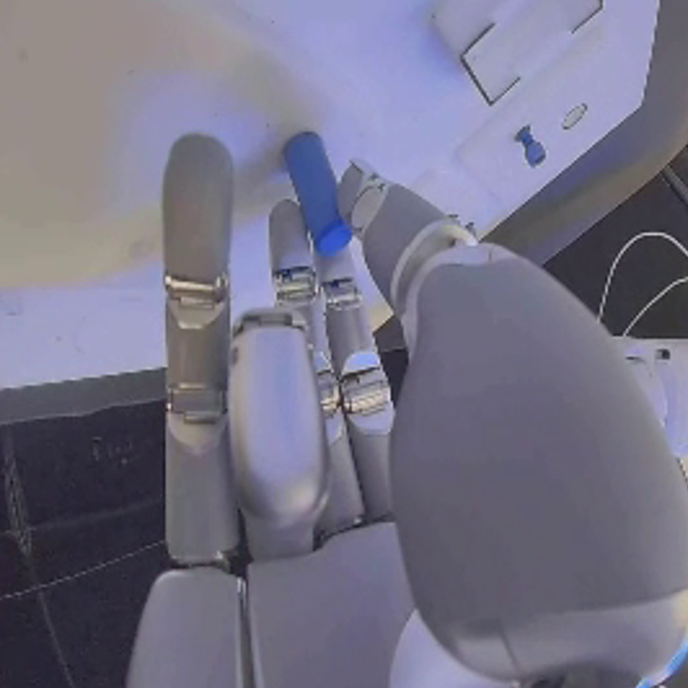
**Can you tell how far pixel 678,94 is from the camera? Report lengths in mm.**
The z-distance from the camera to pixel 678,94 is 226 mm.

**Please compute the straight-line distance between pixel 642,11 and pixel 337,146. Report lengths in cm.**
A straight line from pixel 642,11 to pixel 337,146 would be 20.3 cm long.

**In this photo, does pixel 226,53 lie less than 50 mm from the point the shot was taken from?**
No.

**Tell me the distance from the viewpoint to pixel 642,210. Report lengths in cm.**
From where the picture was taken, pixel 642,210 is about 51.0 cm away.

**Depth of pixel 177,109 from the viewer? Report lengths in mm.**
The estimated depth of pixel 177,109 from the camera is 104 mm.

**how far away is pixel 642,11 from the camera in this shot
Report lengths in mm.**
The distance between the lens and pixel 642,11 is 118 mm.

